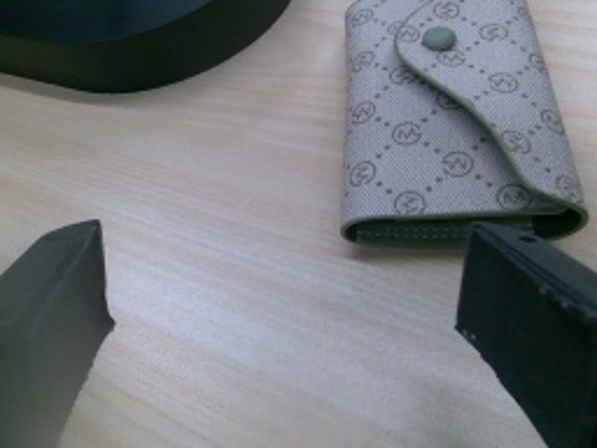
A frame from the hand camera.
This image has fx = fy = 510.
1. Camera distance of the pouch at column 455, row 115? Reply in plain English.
The pouch at column 455, row 115 has a depth from the camera of 16.0 centimetres.
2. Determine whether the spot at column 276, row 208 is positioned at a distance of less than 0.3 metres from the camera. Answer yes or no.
yes
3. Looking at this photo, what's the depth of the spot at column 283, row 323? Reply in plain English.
The estimated depth of the spot at column 283, row 323 from the camera is 15.6 centimetres.
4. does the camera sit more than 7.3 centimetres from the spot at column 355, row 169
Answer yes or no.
yes
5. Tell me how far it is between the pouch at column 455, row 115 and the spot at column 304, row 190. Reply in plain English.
The pouch at column 455, row 115 and the spot at column 304, row 190 sit about 5.4 centimetres from each other.
